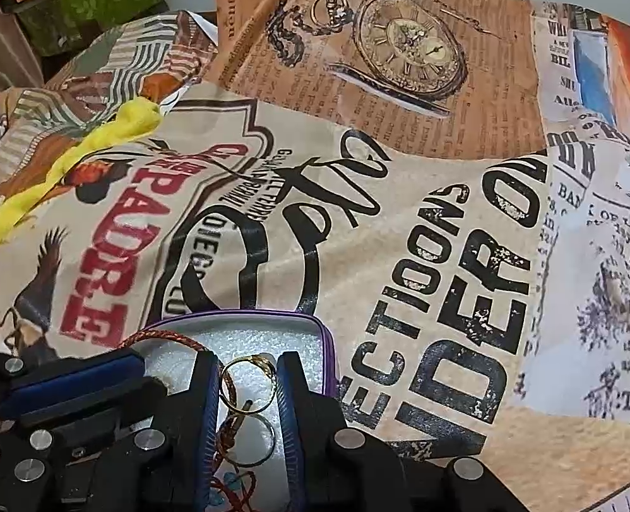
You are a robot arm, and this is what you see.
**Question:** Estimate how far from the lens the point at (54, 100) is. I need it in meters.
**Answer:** 0.659 m

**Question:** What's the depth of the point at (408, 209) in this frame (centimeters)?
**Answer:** 19.3 cm

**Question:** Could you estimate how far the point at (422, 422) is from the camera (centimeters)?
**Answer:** 14.9 cm

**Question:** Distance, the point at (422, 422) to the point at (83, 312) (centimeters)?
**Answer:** 18.1 cm

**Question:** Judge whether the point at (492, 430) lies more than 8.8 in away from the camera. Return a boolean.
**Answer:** false

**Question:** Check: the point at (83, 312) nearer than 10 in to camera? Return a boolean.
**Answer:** true

